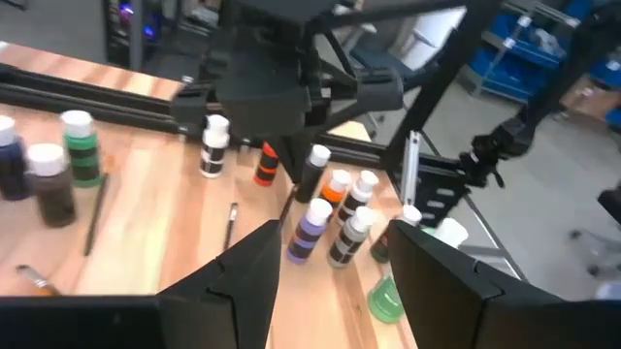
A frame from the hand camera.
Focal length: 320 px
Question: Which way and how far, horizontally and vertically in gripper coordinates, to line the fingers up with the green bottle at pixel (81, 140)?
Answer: Left by 28.4 cm / down by 2.8 cm

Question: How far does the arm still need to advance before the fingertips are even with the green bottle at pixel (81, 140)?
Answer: 26.2 cm

